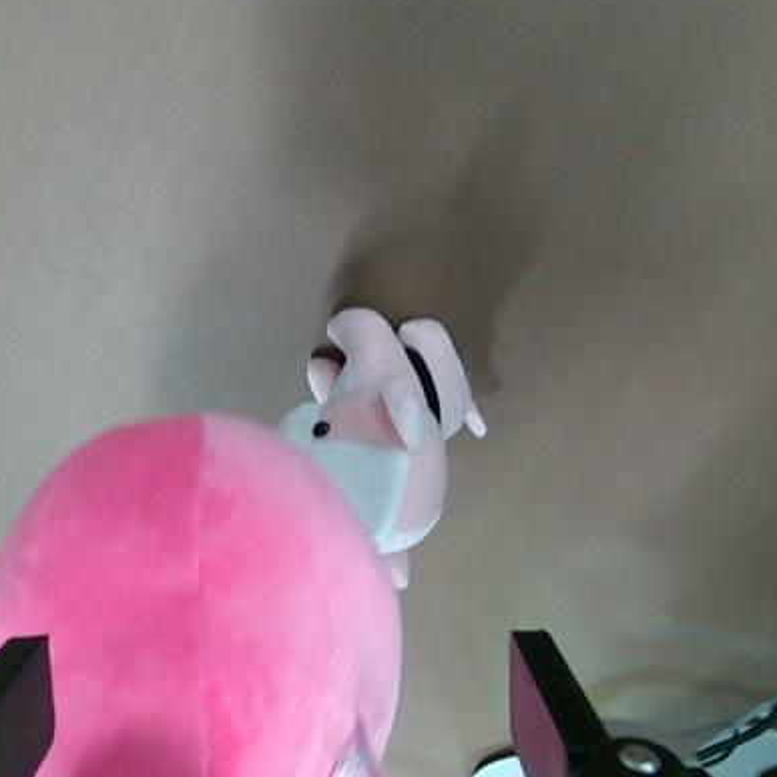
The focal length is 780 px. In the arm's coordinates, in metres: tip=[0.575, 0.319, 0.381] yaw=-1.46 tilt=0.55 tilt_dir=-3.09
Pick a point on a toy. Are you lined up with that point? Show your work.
Toy: at (189, 641)
Where the gripper would land: (326, 72)
Error right in the picture ≈ -0.022 m
Error up in the picture ≈ -0.013 m
Picture right, in the arm's axes = (cos(yaw), sin(yaw)) = (cos(-1.46), sin(-1.46)) = (0.111, -0.994)
Picture up, in the arm's axes = (-sin(yaw), cos(yaw)) = (0.994, 0.111)
Move = error right × picture right + error up × picture up = -0.022 × (0.111, -0.994) + (-0.013) × (0.994, 0.111) = (-0.015, 0.020) m
Goal = tip + move = (0.575, 0.319) + (-0.015, 0.020) = (0.560, 0.339) m
Distance to move = √((-0.015)² + 0.020²) = 0.025 m
Lined up (within 0.02 m)? 0.025 ≥ 0.02, so no
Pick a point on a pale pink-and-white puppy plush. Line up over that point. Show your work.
Pale pink-and-white puppy plush: at (388, 422)
Where the gripper would land: (326, 72)
Error right in the picture ≈ 0.038 m
Error up in the picture ≈ -0.164 m
Picture right, in the arm's axes = (cos(yaw), sin(yaw)) = (cos(-1.46), sin(-1.46)) = (0.111, -0.994)
Picture up, in the arm's axes = (-sin(yaw), cos(yaw)) = (0.994, 0.111)
Move = error right × picture right + error up × picture up = 0.038 × (0.111, -0.994) + (-0.164) × (0.994, 0.111) = (-0.159, -0.056) m
Goal = tip + move = (0.575, 0.319) + (-0.159, -0.056) = (0.416, 0.263) m
Distance to move = √((-0.159)² + (-0.056)²) = 0.169 m
Already lined up (within 0.02 m)? 0.169 ≥ 0.02, so no
